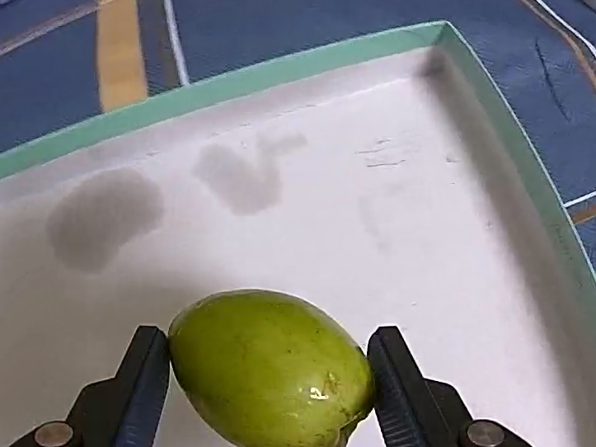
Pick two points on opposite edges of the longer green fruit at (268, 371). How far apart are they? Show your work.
Real size ≈ 3.5 cm
Edges: (222, 436), (314, 307)
Size in the image = √((314 - 222)² + (436 - 307)²) = 158 px
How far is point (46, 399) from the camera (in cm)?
18.4
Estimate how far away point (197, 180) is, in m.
0.218
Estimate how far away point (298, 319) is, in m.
0.107
